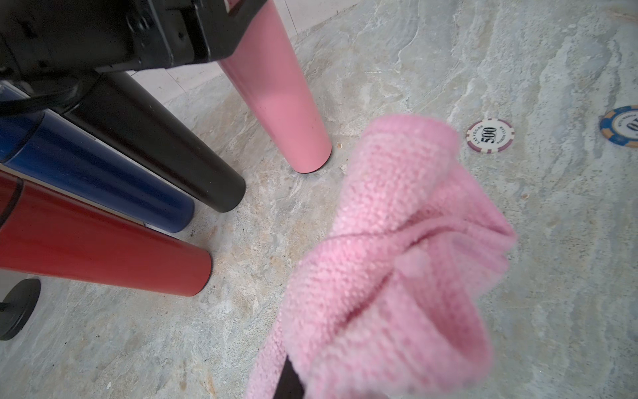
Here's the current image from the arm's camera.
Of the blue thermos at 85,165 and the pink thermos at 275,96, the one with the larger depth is the blue thermos.
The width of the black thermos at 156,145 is 2.5 inches.
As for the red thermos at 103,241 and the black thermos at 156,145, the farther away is the black thermos.
